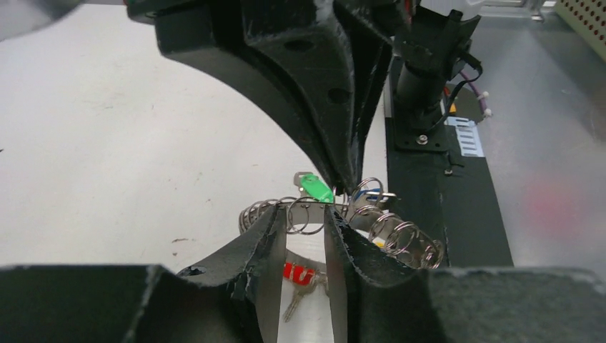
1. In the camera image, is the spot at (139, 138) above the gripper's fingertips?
yes
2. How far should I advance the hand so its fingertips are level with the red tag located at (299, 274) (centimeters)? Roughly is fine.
~4 centimetres
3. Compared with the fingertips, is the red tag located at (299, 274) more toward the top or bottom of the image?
bottom
